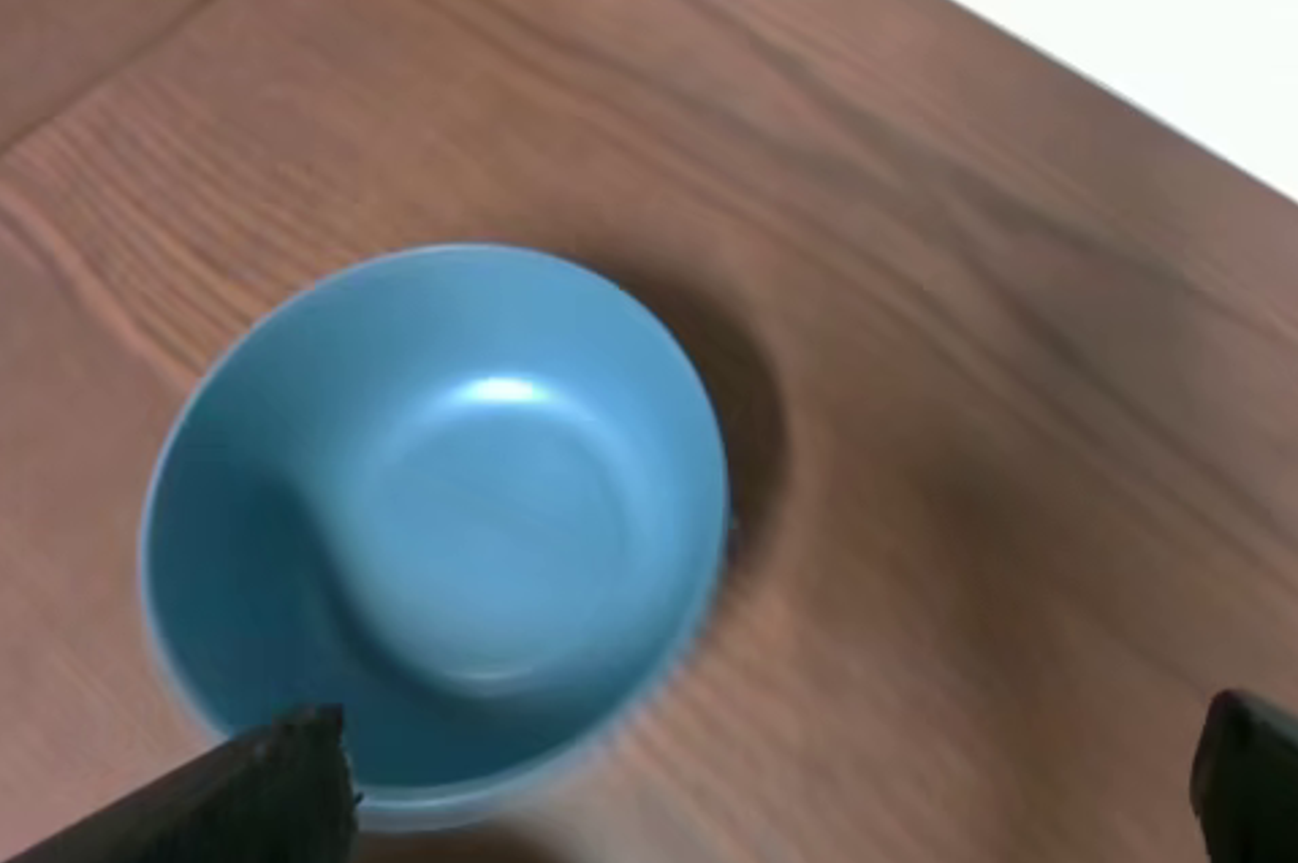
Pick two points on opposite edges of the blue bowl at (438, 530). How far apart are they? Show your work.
Real size ≈ 16.7 cm
Opposite edges: (204, 716), (665, 328)
Apparent size = √((665 - 204)² + (716 - 328)²) = 603 px
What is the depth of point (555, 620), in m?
0.305
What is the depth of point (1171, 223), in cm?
36.8
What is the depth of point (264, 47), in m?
0.392
